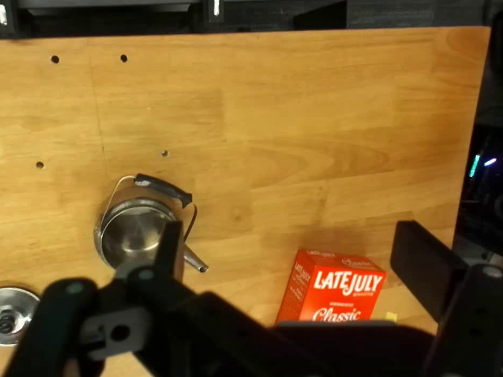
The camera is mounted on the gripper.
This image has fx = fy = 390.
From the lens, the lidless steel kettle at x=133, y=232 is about 501 millimeters away.
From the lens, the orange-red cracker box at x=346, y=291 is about 621 millimeters away.
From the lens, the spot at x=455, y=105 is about 647 millimeters away.
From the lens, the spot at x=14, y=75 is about 437 millimeters away.
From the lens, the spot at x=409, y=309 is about 762 millimeters away.
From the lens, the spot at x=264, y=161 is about 574 millimeters away.
